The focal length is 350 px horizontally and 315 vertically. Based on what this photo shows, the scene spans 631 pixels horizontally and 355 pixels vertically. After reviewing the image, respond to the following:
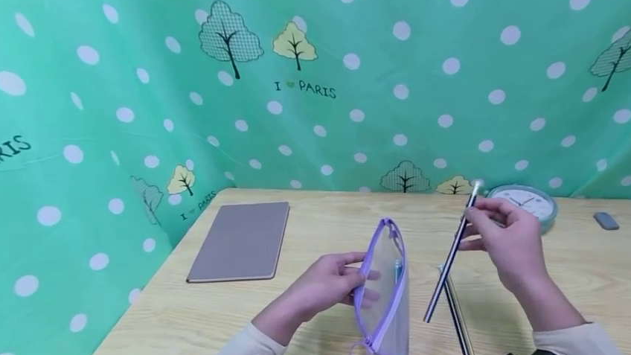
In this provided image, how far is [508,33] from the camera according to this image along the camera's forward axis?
0.490 meters

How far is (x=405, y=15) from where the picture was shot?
1.686 ft

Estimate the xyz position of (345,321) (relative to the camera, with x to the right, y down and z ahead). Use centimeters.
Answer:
(4.3, 23.3, 48.7)

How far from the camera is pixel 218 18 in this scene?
1.913ft

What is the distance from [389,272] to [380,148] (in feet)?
0.943

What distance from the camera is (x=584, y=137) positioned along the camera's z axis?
0.583 m

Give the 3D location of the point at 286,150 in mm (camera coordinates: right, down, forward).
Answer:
(-57, -60, 722)

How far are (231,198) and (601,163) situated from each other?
29.47 inches

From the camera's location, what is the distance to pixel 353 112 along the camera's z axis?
2.071 feet

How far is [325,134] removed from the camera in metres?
0.679

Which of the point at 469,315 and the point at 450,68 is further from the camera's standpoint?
the point at 450,68

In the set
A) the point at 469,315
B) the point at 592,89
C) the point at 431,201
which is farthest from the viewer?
the point at 431,201

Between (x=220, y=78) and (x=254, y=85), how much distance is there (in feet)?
0.189

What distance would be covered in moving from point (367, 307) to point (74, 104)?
493mm

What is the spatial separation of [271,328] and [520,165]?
1.837 ft

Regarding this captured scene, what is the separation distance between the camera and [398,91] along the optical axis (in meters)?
0.587

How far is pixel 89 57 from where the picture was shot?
563mm

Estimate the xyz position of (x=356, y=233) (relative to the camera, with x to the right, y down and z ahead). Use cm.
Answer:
(7.7, 11.6, 64.2)

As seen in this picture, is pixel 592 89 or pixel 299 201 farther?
pixel 299 201

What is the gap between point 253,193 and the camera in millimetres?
802

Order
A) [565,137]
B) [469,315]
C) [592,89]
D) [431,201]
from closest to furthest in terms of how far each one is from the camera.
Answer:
[469,315]
[592,89]
[565,137]
[431,201]

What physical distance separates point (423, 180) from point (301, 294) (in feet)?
1.373

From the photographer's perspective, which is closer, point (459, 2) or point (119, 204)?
point (459, 2)
